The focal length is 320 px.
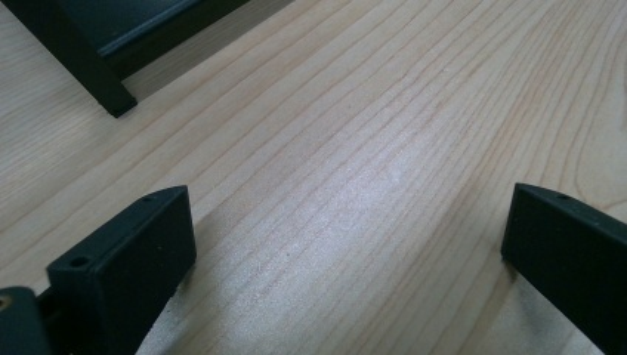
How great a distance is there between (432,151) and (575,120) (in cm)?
4.3

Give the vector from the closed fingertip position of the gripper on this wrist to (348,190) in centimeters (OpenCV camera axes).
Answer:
(-0.2, -0.4, -3.5)

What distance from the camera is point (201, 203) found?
2.96 inches

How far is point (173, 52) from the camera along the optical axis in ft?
0.323

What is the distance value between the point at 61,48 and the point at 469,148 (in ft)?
0.324

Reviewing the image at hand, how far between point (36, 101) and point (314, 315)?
0.096 meters

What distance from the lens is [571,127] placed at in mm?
87

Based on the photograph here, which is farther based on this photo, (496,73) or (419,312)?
(496,73)

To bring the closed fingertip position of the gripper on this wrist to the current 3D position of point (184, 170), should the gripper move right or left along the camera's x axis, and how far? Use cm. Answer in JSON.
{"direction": "left", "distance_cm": 4.2}

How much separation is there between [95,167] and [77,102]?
0.079ft

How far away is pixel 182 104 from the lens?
0.089m

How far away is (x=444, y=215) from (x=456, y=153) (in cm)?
1.8

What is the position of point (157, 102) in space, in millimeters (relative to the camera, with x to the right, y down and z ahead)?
(-43, -21, 89)

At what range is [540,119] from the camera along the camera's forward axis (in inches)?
3.48

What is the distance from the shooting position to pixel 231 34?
0.335 feet

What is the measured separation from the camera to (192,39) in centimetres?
10.1

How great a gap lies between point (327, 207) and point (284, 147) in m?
0.020

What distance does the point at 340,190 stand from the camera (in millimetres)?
77

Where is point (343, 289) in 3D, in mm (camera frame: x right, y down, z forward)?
(7, 24, 67)

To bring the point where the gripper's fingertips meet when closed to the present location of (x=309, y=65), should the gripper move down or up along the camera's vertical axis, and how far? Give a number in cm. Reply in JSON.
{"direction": "up", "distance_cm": 4.0}

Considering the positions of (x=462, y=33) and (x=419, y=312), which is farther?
(x=462, y=33)

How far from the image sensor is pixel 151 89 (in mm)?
91

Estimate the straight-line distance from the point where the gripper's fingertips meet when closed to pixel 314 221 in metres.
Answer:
0.040

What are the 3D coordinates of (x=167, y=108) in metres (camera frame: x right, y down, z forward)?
(-0.040, -0.019, 0.088)
